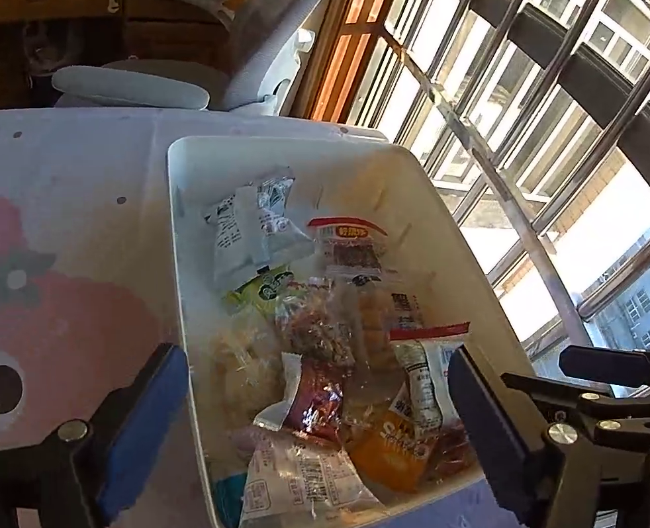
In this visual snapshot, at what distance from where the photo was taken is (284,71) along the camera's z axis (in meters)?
0.659

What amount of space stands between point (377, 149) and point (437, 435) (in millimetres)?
282

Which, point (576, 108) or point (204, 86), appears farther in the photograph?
point (204, 86)

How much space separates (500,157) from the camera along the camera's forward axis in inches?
19.43

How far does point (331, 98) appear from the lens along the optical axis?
93.4 centimetres

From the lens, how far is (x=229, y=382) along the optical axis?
0.276 m

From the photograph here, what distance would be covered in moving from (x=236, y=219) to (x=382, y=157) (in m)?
0.175

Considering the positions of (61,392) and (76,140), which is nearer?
(61,392)

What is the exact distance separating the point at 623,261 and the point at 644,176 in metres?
0.089

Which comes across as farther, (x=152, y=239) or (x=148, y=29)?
(x=148, y=29)

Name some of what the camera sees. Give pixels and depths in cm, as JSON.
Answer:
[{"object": "grey office chair", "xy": [290, 14], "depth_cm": 48.9}, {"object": "white bin", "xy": [290, 146], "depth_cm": 37.2}, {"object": "brown foil packet", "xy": [313, 397], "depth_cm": 24.6}]

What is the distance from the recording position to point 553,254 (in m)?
0.424

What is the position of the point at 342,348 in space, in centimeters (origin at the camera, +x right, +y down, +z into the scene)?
(1.3, 6.4, 30.3)

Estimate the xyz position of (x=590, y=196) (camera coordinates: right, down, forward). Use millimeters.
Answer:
(291, -70, 373)

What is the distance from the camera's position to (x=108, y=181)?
1.271 ft

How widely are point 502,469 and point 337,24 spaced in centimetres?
89.4

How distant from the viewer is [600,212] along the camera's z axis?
0.362 metres

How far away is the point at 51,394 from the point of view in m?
0.250
